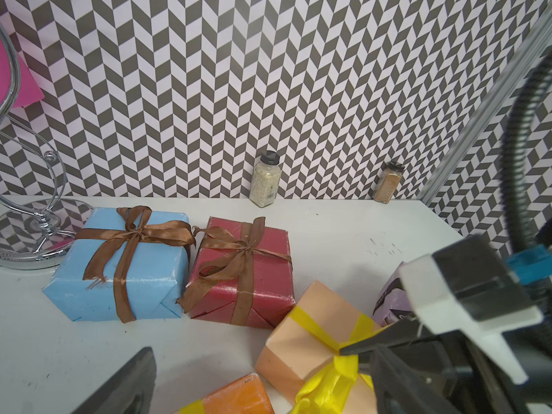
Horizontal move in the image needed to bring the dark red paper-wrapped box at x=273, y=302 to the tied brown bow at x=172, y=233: left.
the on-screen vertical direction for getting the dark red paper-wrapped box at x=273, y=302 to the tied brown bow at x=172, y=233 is up
